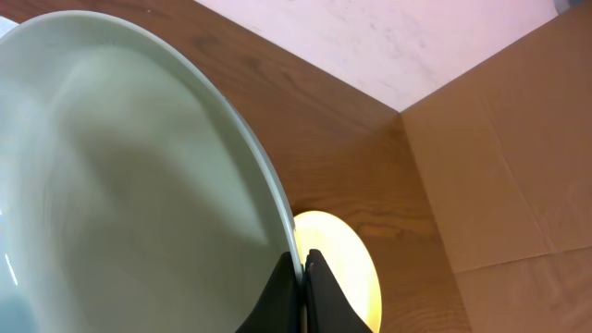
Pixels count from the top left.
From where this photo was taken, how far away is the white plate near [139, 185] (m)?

~0.129m

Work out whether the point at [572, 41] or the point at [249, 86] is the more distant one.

the point at [572, 41]

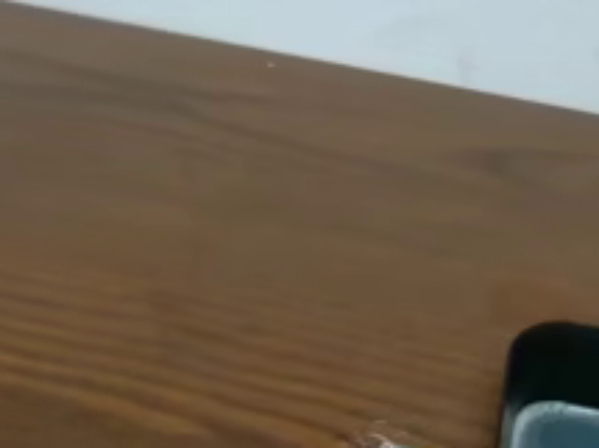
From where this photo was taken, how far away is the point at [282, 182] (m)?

~0.484m

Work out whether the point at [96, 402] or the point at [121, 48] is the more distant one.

the point at [121, 48]

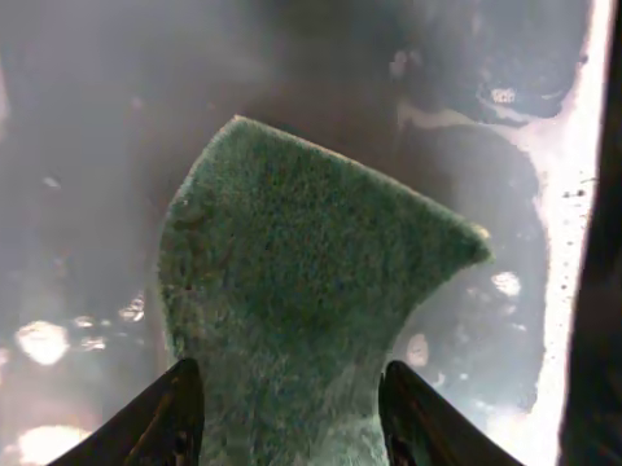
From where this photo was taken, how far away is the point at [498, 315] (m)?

~0.119m

